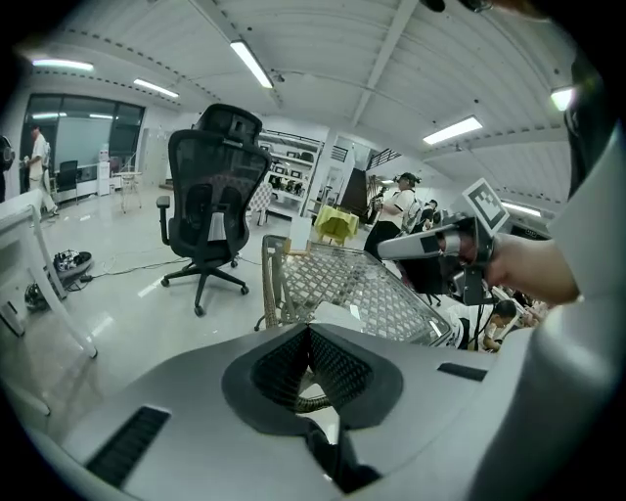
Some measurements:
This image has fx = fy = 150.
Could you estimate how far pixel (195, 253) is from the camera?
69.2 cm.
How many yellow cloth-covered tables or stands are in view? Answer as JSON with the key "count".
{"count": 1}
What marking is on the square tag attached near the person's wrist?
It has a black-and-white blocky pattern, like a printed visual marker.
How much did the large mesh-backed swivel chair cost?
The photo can't show what the chair cost, so I can't tell.
